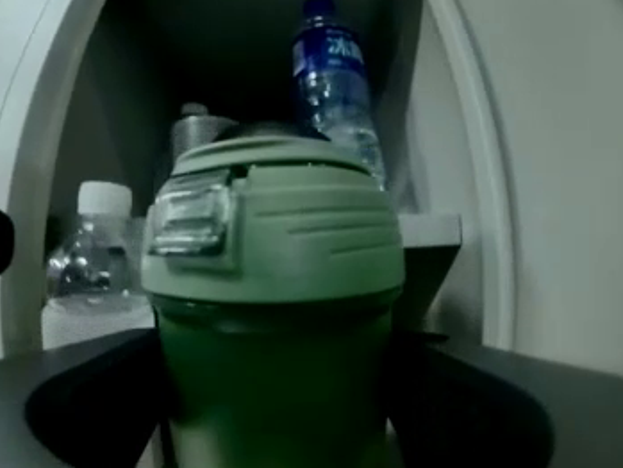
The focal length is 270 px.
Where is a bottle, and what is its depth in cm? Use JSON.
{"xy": [332, 90], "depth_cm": 19.7}
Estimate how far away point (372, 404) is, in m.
0.084
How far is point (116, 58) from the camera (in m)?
0.223
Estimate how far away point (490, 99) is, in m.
0.104
